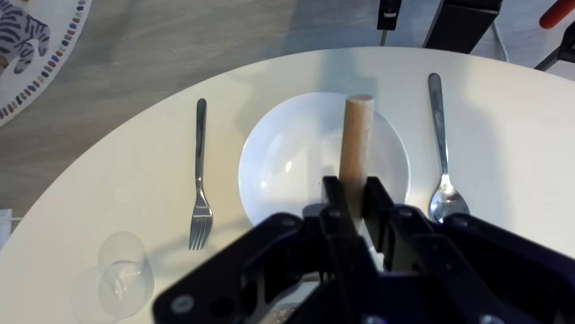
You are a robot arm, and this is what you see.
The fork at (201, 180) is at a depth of 421 millimetres.
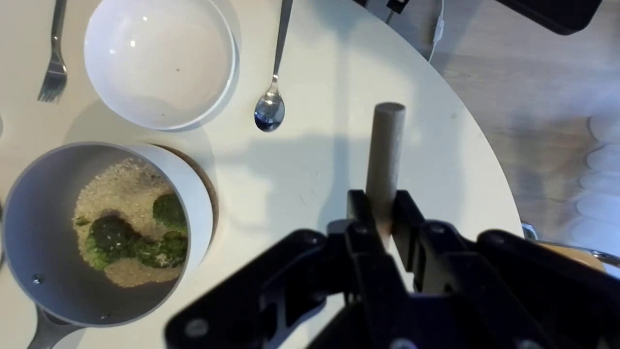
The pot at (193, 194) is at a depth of 402 millimetres.
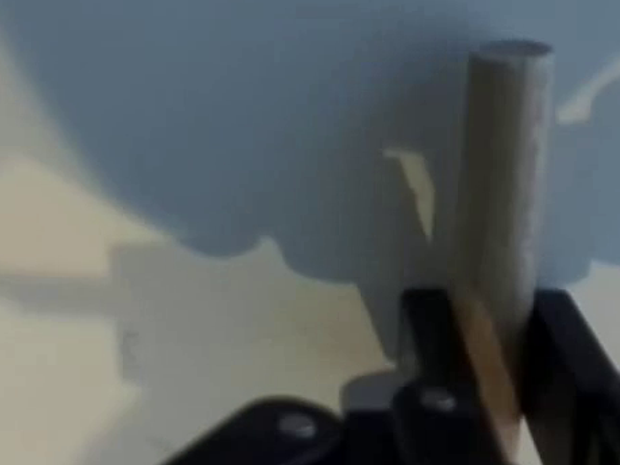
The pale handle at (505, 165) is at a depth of 147 millimetres.
